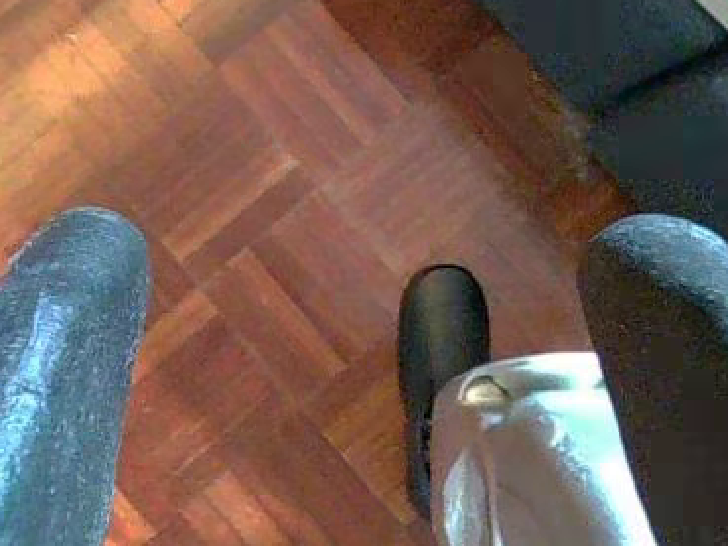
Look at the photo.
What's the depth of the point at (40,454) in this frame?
2.4 inches.

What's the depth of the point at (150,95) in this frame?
25.6 inches.

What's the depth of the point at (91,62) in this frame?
25.5 inches.

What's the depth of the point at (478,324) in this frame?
25.5 inches.

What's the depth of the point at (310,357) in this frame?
25.8 inches.

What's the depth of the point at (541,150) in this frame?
26.1 inches.

